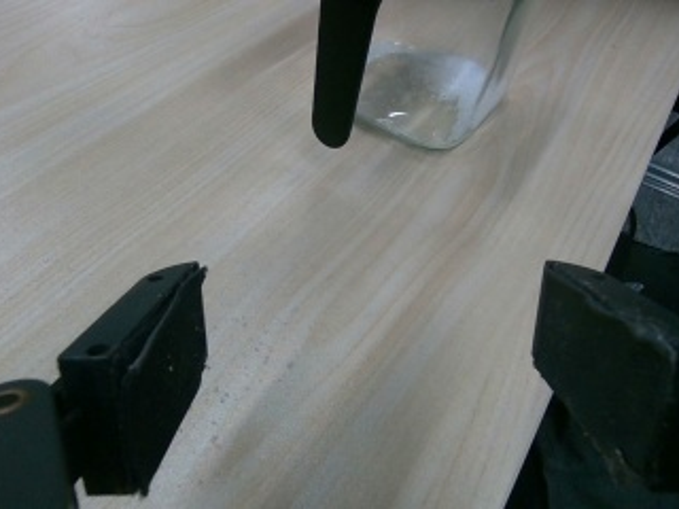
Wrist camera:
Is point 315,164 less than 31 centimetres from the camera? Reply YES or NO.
YES

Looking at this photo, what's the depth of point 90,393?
6.2 centimetres

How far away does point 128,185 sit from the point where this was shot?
17.3 centimetres

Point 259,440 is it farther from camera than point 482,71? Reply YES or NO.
NO

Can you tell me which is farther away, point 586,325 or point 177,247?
Point 177,247

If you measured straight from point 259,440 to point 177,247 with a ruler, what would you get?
7.2 centimetres

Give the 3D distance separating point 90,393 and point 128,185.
12.8 centimetres

